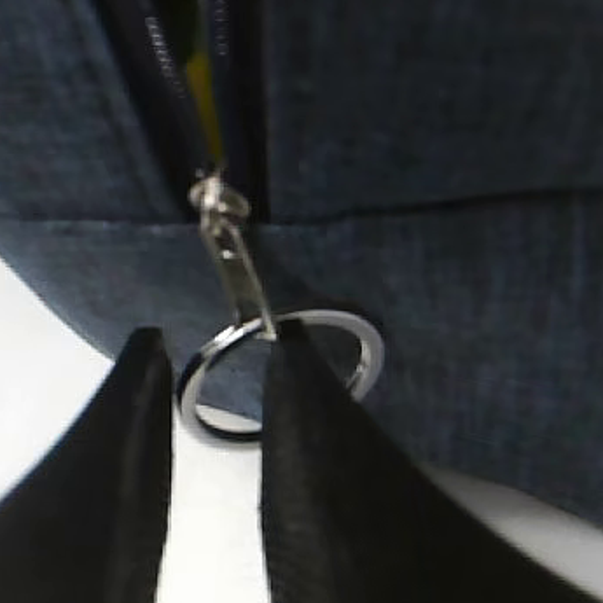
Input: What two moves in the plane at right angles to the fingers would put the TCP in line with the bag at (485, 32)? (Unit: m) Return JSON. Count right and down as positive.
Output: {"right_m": 0.023, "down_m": -0.057}
